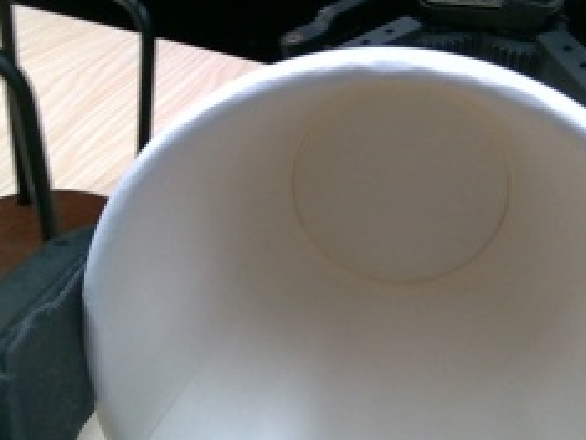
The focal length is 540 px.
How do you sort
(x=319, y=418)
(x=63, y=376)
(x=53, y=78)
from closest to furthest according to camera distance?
(x=63, y=376), (x=319, y=418), (x=53, y=78)

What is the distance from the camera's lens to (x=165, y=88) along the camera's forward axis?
0.451 metres

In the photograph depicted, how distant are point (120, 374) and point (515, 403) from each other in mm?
55

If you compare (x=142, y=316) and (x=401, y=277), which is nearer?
(x=142, y=316)

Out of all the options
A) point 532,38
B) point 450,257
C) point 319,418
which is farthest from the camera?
point 532,38

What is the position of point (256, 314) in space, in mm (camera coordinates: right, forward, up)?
(-6, 91, -16)

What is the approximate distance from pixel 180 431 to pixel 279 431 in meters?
0.016

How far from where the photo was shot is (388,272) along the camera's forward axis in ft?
0.373

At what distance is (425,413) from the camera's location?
85 mm

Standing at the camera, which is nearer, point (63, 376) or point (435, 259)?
point (63, 376)

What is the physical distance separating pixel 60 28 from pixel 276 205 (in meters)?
0.515

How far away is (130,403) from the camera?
2.82 inches

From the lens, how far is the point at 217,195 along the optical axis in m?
0.078

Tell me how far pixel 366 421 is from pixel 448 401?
13 mm

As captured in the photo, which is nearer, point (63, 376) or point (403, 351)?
point (63, 376)

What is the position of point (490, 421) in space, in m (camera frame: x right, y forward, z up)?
(0.029, 0.078, -0.029)

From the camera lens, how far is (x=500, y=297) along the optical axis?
0.295 ft

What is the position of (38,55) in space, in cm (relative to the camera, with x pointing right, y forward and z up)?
(-22.0, 46.6, 14.2)

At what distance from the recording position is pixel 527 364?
7.9 centimetres

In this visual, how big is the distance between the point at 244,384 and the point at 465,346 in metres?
0.037

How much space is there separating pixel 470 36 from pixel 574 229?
131mm

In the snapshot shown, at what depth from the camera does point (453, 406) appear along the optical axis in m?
0.084

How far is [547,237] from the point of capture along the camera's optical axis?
0.081 meters
